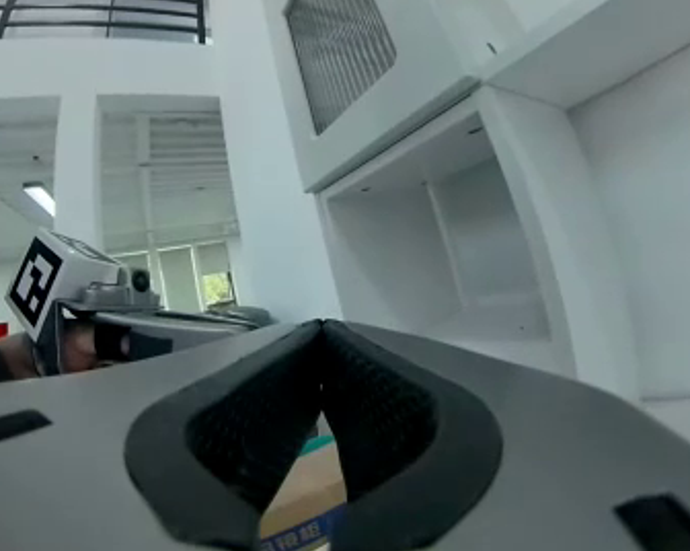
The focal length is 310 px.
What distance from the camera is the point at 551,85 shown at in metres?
0.229

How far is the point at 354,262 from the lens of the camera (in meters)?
0.441

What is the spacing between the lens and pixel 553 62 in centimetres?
18.3

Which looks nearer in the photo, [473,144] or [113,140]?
[473,144]

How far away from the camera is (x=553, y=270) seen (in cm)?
21.3

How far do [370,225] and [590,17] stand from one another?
36.8 centimetres

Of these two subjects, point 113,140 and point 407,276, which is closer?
point 407,276

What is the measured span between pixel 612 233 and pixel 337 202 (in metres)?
0.372

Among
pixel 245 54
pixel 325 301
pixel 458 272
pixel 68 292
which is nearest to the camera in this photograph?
pixel 68 292

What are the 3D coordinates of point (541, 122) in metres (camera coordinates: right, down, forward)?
(0.197, -0.137, 0.251)

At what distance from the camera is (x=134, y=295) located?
228 mm

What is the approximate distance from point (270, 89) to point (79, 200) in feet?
3.778

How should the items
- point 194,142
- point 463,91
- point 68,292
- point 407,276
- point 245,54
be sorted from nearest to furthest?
point 68,292, point 463,91, point 407,276, point 245,54, point 194,142

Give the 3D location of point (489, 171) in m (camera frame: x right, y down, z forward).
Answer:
(0.236, -0.155, 0.456)

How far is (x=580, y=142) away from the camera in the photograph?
1.068ft

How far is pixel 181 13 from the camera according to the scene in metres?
1.609

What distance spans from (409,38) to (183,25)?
8.197 feet

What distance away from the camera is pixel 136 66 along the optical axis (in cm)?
135.3

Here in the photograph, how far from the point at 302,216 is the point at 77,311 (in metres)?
0.903

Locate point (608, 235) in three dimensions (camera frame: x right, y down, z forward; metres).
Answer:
(0.317, -0.026, 0.316)

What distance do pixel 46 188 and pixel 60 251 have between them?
3338 mm

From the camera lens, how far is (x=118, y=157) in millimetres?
2177
